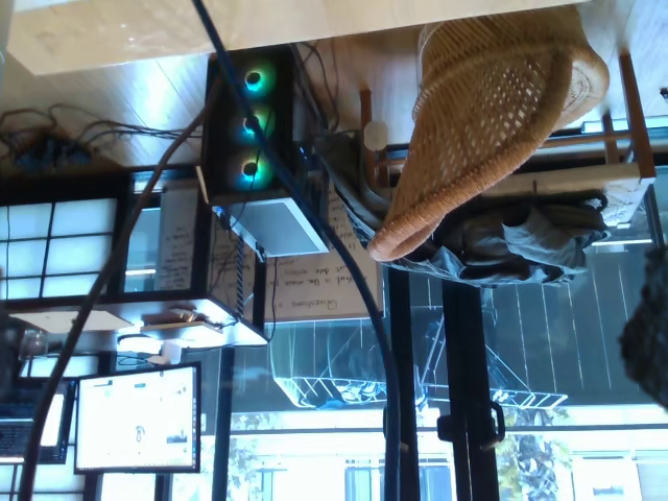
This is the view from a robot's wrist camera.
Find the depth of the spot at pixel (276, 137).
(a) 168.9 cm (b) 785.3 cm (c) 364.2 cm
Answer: a
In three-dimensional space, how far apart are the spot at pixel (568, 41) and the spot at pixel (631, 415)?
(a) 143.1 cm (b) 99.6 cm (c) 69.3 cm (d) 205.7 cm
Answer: d
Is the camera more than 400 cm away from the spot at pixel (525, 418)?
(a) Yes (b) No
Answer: b
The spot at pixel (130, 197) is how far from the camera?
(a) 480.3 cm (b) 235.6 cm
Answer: b
